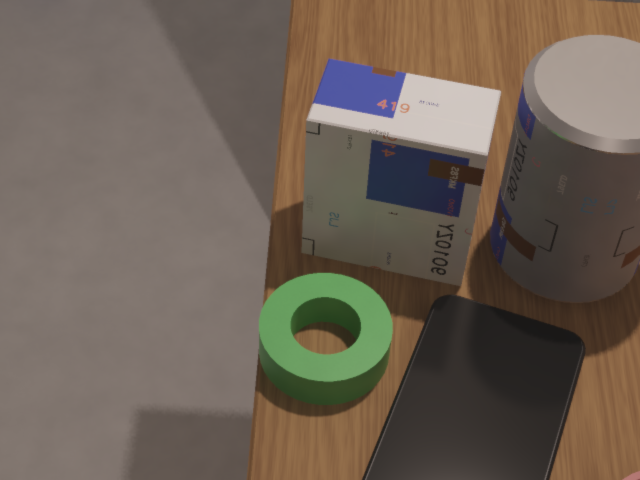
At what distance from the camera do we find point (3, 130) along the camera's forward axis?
1492mm

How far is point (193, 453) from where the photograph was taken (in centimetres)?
120.9

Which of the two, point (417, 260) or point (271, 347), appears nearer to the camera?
point (271, 347)

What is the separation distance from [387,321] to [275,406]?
0.06 metres

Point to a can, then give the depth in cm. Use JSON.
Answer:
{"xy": [573, 173], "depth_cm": 51.3}

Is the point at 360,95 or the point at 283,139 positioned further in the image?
the point at 283,139

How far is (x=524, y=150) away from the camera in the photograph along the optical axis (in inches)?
20.87

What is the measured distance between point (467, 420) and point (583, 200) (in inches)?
4.25

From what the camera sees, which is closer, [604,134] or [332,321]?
[604,134]

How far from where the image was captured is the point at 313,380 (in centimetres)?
52.5

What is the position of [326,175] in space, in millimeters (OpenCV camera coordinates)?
(3, -29, 549)

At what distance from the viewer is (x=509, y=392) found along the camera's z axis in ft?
1.76

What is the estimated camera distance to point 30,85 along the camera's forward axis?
1546mm

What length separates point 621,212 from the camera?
528 millimetres

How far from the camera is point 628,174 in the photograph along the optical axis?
20.03 inches

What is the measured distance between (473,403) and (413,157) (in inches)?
4.39

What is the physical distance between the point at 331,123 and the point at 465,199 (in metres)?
0.07

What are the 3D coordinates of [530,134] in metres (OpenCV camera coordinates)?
(0.091, -0.045, 0.521)
